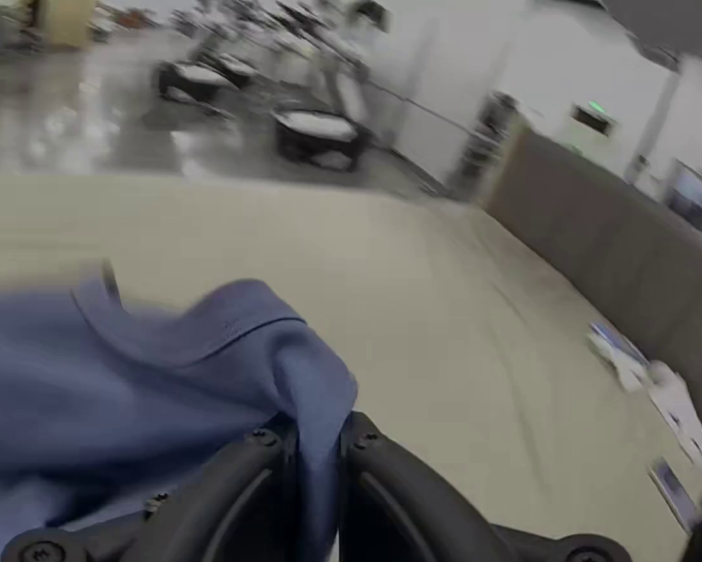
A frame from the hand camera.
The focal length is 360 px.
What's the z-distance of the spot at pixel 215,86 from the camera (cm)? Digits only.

302.7

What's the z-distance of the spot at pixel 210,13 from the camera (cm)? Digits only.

258.5

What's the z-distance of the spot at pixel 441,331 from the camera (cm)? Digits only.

60.7

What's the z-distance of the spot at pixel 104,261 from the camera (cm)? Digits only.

47.9

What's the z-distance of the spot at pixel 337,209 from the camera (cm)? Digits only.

89.1

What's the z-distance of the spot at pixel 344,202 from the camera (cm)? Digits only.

94.8

